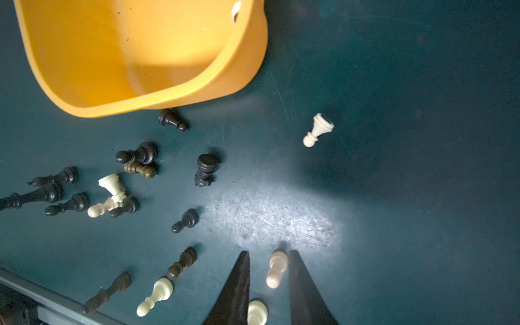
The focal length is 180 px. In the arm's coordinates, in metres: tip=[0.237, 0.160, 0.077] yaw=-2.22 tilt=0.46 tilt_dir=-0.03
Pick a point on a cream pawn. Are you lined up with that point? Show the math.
Cream pawn: at (277, 268)
Where the gripper would land: (285, 213)
Error right in the picture: about -0.005 m
Error up in the picture: about -0.040 m
Picture right, in the arm's axes = (cos(yaw), sin(yaw)) = (cos(-2.22), sin(-2.22)) = (-0.605, -0.797)
Picture up, in the arm's axes = (-sin(yaw), cos(yaw)) = (0.797, -0.605)
Move = error right * picture right + error up * picture up = -0.005 * (-0.605, -0.797) + (-0.040) * (0.797, -0.605) = (-0.029, 0.028) m
Target = tip + move = (0.237, 0.160) + (-0.029, 0.028) = (0.208, 0.188) m
Distance to move = sqrt((-0.029)^2 + 0.028^2) = 0.040 m
Lined up (within 0.02 m)? 0.040 >= 0.02, so no
